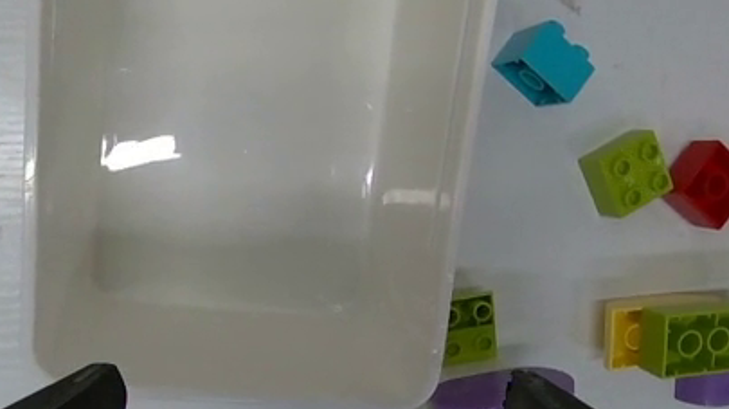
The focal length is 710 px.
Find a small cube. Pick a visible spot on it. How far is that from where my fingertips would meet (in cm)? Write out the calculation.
Where the fingertips would meet: pixel (304, 385), depth ≈ 14.9 cm
Small cube: pixel (542, 65), depth ≈ 30.4 cm
Ahead = object depth - fingertip depth = 30.4 - 14.9 = 15.5 cm
Right of the fingertips ≈ 9.6 cm
Down from the fingertips ≈ -12.0 cm
Straight-line distance = √(ahead² + right² + down²) = √(15.5² + 9.6² + (-12.0)²) = 21.8 cm
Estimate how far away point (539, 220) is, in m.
0.352
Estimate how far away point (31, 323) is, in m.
0.223
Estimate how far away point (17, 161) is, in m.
0.298
